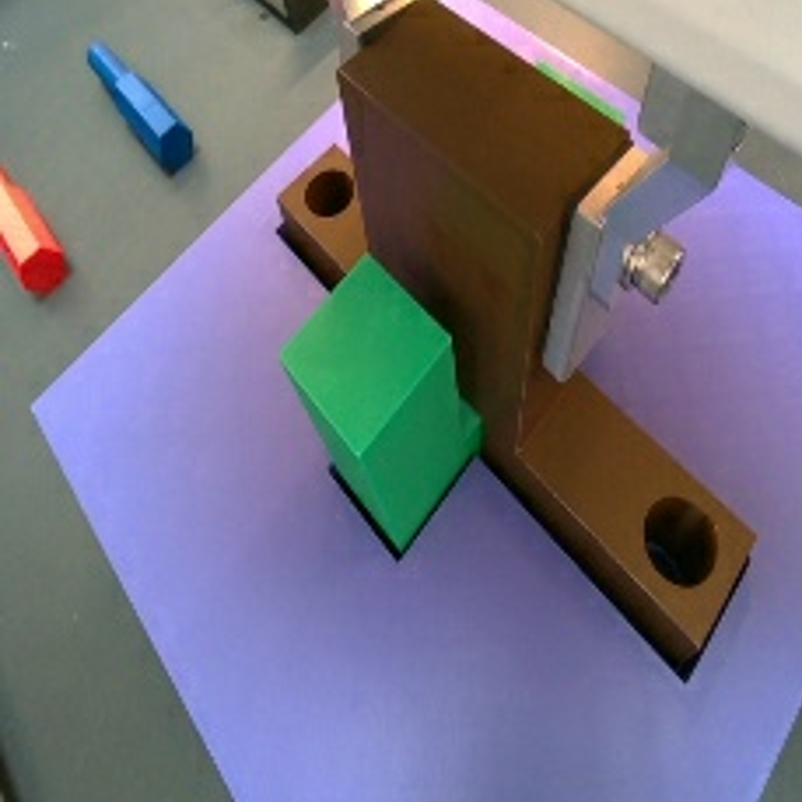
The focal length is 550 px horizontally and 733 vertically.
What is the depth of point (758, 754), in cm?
13.6
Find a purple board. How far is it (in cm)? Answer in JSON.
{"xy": [309, 660], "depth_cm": 15.6}
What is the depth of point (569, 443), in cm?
17.6
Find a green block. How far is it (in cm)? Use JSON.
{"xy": [372, 369], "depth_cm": 12.8}
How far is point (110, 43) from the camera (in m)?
0.373
